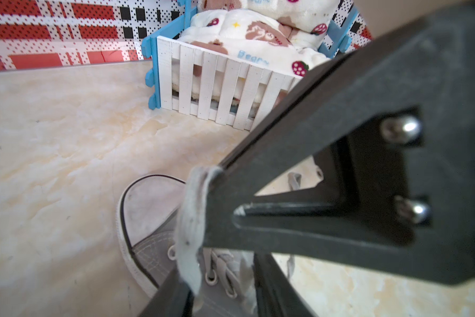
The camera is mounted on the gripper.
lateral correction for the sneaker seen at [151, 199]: left
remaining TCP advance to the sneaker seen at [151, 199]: 61 millimetres
